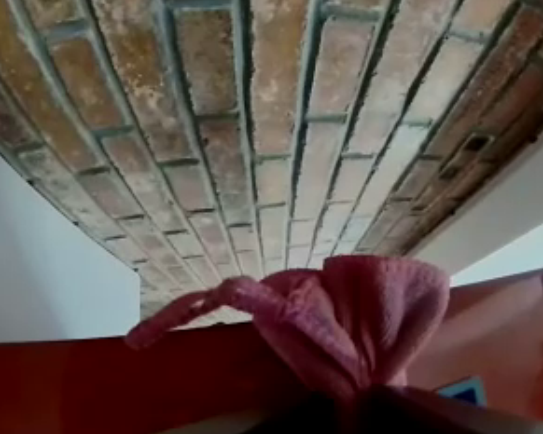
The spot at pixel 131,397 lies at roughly 4.5 in from the camera.
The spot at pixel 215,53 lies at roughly 9.4 in from the camera.
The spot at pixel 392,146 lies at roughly 13.9 in from the camera.
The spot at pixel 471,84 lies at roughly 10.0 in from the camera.
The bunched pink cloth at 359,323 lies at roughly 3.9 in from the camera.
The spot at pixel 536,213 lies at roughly 10.8 in from the camera.
